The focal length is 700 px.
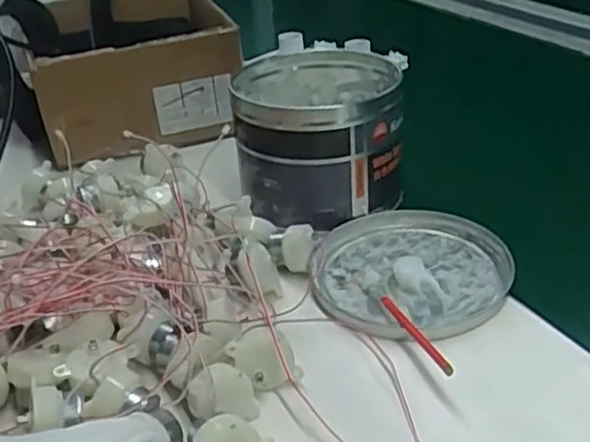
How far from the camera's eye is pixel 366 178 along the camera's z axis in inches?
19.59

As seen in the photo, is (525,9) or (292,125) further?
(525,9)

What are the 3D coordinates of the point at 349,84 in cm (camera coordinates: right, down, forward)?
(4.4, -11.2, 56.8)

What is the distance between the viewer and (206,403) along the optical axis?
1.130ft

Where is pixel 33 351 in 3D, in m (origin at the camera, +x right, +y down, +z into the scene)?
(-0.146, 0.073, 0.389)

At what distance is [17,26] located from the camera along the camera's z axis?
660 mm

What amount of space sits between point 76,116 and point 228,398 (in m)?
0.35

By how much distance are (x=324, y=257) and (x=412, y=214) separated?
0.260 ft

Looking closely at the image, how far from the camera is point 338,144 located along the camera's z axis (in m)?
0.48

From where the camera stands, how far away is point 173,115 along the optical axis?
0.64 m

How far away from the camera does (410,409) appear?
0.36m

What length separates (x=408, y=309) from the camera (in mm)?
434

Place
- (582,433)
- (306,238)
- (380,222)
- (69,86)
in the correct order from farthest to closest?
(69,86), (380,222), (306,238), (582,433)

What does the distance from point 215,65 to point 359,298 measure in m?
0.29

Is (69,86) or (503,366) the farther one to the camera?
(69,86)

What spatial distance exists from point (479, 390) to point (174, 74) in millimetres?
390

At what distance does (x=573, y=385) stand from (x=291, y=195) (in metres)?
0.23

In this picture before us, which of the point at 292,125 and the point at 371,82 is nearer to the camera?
the point at 292,125

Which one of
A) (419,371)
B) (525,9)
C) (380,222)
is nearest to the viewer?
(419,371)

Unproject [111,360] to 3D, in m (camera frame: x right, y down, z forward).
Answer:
(-0.098, 0.075, 0.373)

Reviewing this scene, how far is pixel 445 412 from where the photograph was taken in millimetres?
361

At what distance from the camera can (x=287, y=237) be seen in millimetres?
464

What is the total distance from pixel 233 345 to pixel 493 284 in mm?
178
